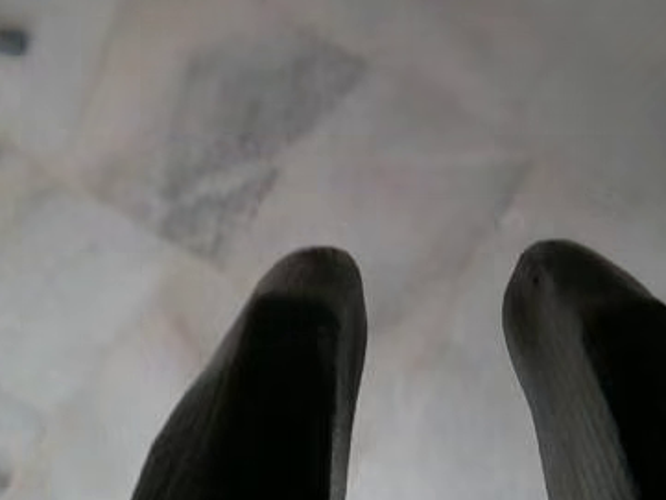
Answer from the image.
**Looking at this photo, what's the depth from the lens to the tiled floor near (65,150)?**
I'd estimate 820 millimeters.

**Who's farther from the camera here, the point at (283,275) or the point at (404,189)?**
The point at (404,189) is further away.

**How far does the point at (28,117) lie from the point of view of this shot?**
835 millimeters, roughly.

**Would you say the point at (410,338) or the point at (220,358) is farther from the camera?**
The point at (410,338) is deeper.

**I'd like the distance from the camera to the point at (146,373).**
The point at (146,373) sits about 781 millimeters away.

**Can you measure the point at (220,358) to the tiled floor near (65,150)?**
Best guess: 799 millimeters.

